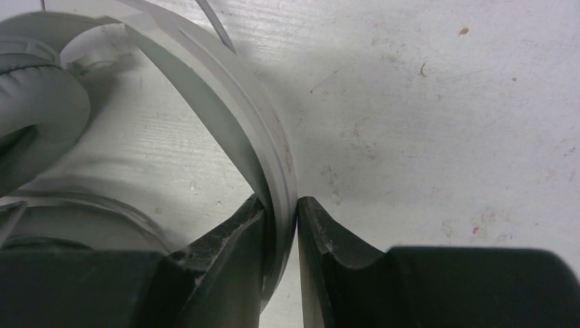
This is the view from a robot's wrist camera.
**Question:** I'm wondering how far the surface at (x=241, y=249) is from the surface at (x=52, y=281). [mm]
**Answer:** Approximately 52 millimeters.

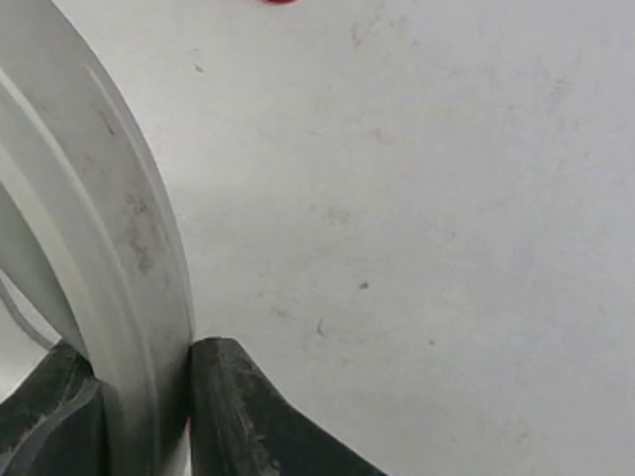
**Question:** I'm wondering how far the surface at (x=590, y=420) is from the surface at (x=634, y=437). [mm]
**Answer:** Approximately 24 millimeters.

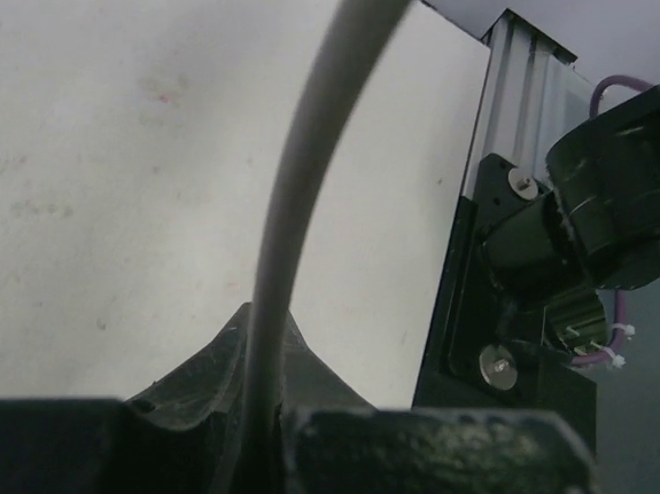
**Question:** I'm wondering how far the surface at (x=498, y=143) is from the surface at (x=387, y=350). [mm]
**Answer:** Approximately 231 millimeters.

